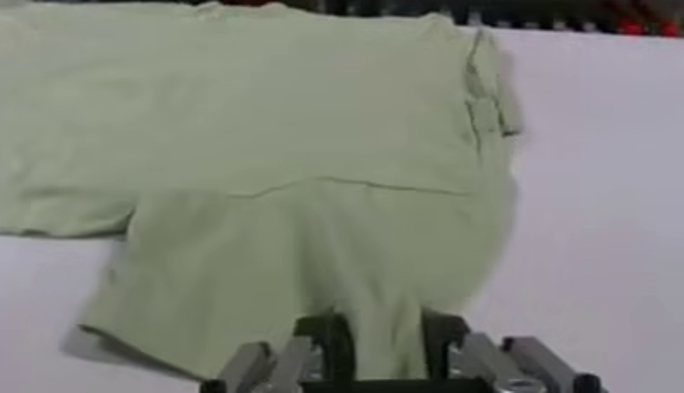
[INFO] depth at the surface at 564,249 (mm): 294
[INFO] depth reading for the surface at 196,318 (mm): 249
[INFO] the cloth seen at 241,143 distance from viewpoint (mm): 395
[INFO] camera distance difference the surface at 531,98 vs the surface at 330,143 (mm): 62
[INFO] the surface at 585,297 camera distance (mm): 263
